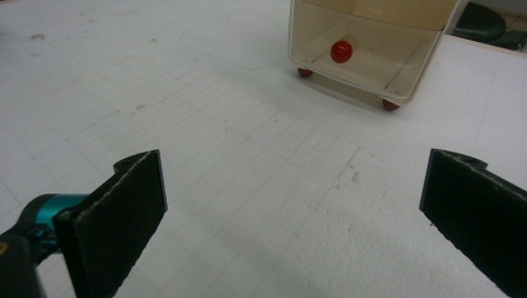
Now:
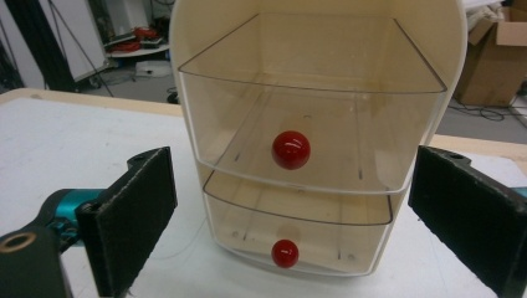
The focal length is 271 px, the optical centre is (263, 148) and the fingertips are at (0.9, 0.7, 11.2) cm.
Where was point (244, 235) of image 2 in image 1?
[312, 60]
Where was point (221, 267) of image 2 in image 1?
[288, 83]
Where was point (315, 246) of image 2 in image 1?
[367, 79]
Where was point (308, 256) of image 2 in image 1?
[360, 82]
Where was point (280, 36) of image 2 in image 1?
out of view
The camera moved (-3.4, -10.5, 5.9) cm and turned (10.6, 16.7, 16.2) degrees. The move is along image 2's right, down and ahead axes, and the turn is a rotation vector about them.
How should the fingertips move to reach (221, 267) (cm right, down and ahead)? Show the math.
Match in image 1: (288, 83)
Lens distortion: small
With the camera's turn undone = (288, 83) rotated by (-10.6, -16.7, -16.2) degrees = (197, 140)
Disparity in y = 140 − 267 = -127 px
Pixels from centre = 140 − 148 = -8 px
Depth = (focal length × move down − pixels from centre × move ahead) ÷ disparity = (271 × (-10.5) − (-8) × 5.9) ÷ (-127) = (-2845.5 − (-47.2)) ÷ (-127) = -2798.3 ÷ (-127) = 22.0 cm
Right of the camera = (x − centre x) × depth ÷ focal length = (221 − 263) × 22.0 ÷ 271 = -3.4 cm
Down from the camera = (y − centre y) × depth ÷ focal length = (267 − 148) × 22.0 ÷ 271 = 9.7 cm
Offset = (right, down, depth) − fingertips = (-3.4, 9.7, 22.0) − (0.9, 0.7, 11.2) = (-4.3, 9.0, 10.8) cm
Between the fingers? no
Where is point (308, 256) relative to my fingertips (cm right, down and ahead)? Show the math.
Match in image 1: (360, 82)
Lens distortion: small
With the camera's turn undone = (360, 82) rotated by (-10.6, -16.7, -16.2) degrees = (263, 123)
Disparity in y = 123 − 256 = -133 px
Pixels from centre = 123 − 148 = -25 px
Depth = (focal length × move down − pixels from centre × move ahead) ÷ disparity = (271 × (-10.5) − (-25) × 5.9) ÷ (-133) = (-2845.5 − (-147.5)) ÷ (-133) = -2698 ÷ (-133) = 20.3 cm
Right of the camera = (x − centre x) × depth ÷ focal length = (308 − 263) × 20.3 ÷ 271 = 3.4 cm
Down from the camera = (y − centre y) × depth ÷ focal length = (256 − 148) × 20.3 ÷ 271 = 8.1 cm
Offset = (right, down, depth) − fingertips = (3.4, 8.1, 20.3) − (0.9, 0.7, 11.2) = (2.5, 7.4, 9.1) cm
Between the fingers? no
